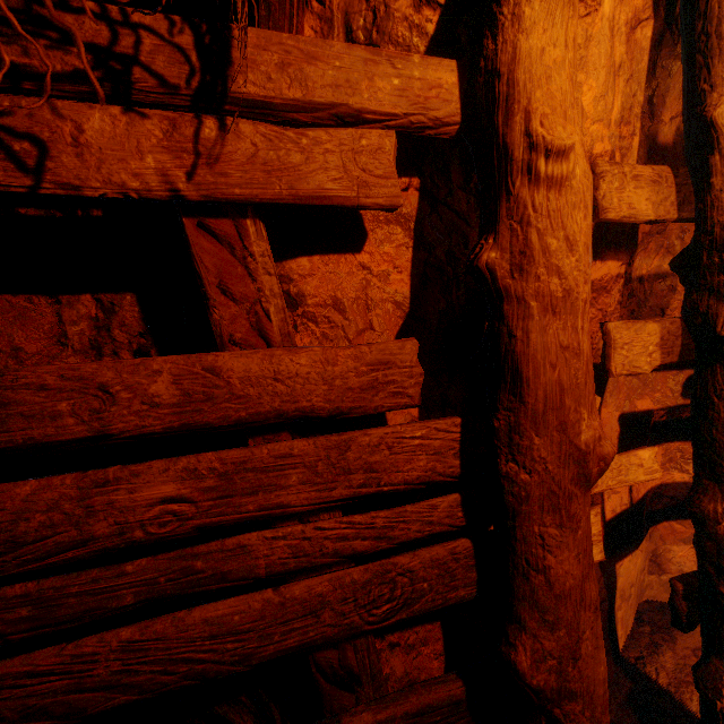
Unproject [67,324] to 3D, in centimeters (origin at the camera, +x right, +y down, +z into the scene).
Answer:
(-112, -14, 138)

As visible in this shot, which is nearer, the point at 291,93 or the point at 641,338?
the point at 291,93

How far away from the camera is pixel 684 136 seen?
1.66 metres

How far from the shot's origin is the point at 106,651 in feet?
3.45

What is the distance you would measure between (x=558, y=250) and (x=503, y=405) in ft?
1.68

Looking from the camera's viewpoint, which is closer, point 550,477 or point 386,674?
point 550,477

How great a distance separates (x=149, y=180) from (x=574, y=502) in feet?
5.41

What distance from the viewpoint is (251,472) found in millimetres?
1152

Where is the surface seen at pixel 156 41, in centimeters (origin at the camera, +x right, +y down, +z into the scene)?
(-58, -91, 102)

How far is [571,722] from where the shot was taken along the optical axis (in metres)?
1.21

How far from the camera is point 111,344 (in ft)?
4.65

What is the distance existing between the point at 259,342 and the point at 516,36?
1263mm

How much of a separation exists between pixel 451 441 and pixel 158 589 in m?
1.06

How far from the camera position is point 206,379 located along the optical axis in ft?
3.58

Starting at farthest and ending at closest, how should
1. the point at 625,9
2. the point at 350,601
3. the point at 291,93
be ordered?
the point at 625,9
the point at 350,601
the point at 291,93

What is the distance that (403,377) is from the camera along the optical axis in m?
1.28

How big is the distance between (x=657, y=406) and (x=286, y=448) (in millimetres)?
2681

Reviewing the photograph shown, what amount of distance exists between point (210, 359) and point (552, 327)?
1067 mm

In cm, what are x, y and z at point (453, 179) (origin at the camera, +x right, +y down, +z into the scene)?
(39, -77, 154)

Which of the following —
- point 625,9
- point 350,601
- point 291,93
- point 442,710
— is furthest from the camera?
point 625,9

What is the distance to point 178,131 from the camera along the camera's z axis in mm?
1048

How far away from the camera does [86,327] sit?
4.57 ft
